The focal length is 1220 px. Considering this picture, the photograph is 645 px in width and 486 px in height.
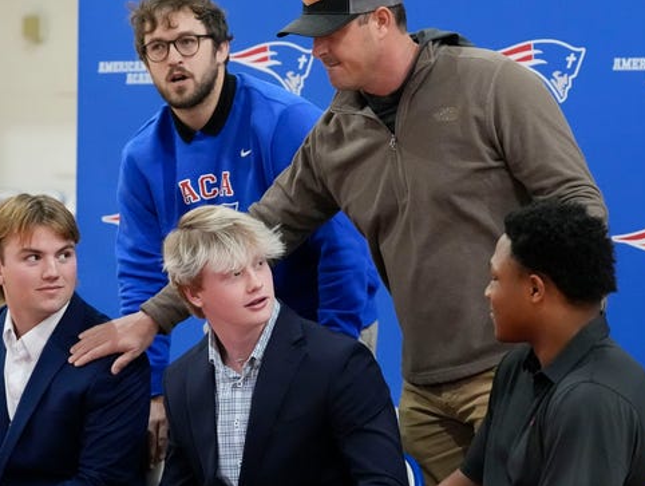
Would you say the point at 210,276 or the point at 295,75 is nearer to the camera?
the point at 210,276

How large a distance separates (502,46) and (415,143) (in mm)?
1131

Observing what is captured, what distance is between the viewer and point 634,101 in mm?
3786

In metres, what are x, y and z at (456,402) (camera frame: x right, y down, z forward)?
(0.34, 0.40, 3.03)

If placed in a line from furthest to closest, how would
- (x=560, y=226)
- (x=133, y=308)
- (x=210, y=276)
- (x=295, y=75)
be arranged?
(x=295, y=75), (x=133, y=308), (x=210, y=276), (x=560, y=226)

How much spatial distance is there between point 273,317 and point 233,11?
1970 mm

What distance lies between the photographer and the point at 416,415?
3186 millimetres

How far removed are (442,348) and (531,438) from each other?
2.49 feet

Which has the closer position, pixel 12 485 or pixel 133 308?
pixel 12 485

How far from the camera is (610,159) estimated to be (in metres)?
3.81

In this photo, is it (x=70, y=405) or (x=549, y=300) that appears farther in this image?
(x=70, y=405)

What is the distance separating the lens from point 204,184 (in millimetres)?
3523

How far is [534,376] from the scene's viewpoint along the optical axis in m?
2.37

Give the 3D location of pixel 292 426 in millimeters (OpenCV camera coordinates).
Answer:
(-67, 410, 2715)

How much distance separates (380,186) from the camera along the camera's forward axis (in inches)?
121

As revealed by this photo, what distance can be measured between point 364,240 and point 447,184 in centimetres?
62

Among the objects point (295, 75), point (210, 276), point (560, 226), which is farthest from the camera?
point (295, 75)

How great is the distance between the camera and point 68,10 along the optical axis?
38.5ft

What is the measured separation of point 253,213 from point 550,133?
34.2 inches

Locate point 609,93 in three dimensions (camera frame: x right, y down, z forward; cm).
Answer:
(90, -47, 382)

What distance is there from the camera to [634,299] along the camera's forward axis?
382cm

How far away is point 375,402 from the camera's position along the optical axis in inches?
107

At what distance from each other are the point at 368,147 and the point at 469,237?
14.3 inches
